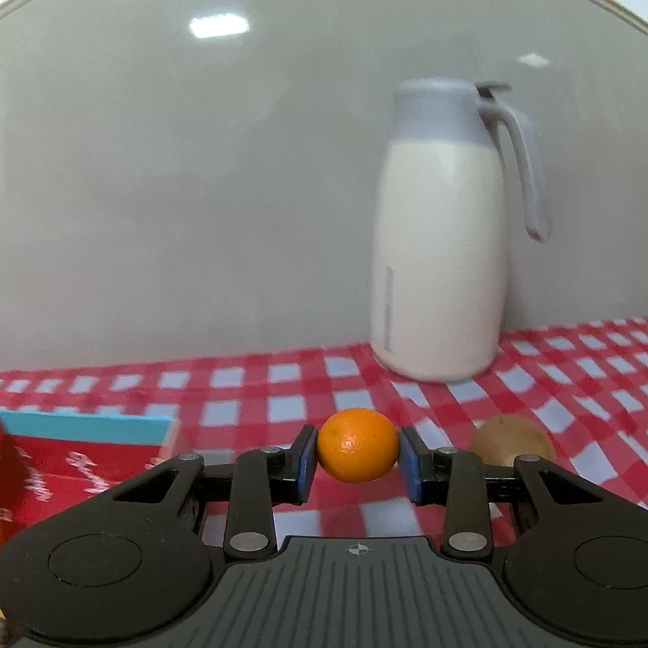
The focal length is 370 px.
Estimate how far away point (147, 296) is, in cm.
37.1
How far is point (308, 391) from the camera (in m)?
0.314
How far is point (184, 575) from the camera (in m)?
0.048
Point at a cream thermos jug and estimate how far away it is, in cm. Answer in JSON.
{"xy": [440, 243], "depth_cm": 27.2}
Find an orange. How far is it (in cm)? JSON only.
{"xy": [357, 441], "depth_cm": 12.4}
